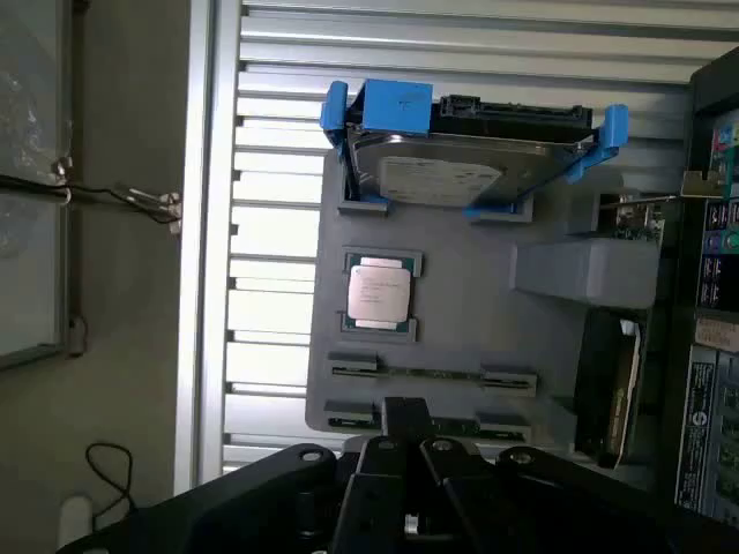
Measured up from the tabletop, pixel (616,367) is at 7.4 centimeters.
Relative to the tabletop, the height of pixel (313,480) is 24.0 centimeters.
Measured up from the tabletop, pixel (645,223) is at 8.0 centimeters.
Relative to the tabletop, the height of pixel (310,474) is 24.1 centimeters.
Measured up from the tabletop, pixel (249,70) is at 0.0 centimeters.
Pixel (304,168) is 0.0 centimeters above the tabletop.
